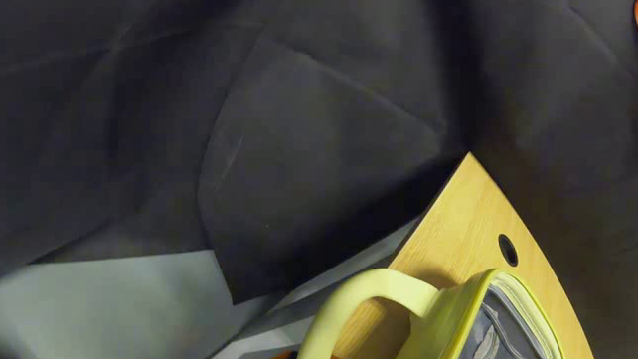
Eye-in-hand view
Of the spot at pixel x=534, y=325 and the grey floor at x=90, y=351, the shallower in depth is the spot at pixel x=534, y=325.
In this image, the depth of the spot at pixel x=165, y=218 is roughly 28 inches.
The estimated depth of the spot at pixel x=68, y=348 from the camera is 19 inches.
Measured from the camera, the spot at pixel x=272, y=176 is 26 inches away.
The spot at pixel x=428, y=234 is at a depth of 13 inches.
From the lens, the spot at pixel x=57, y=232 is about 19 inches away.
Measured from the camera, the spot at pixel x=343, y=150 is 24 inches away.
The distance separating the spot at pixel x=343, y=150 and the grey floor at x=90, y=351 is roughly 31 inches.
